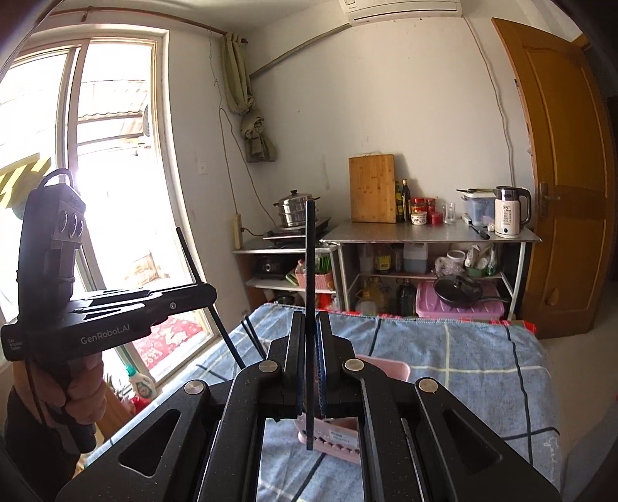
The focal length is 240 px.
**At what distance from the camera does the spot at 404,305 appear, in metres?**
About 1.532 metres from the camera.

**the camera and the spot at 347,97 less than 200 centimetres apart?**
yes

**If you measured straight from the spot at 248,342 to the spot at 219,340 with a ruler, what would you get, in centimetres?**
About 113.1 centimetres, straight-line.

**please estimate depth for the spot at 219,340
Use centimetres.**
Its depth is about 153.8 centimetres.

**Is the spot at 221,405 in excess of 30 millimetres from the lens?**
yes

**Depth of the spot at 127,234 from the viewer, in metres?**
Its depth is about 2.868 metres.

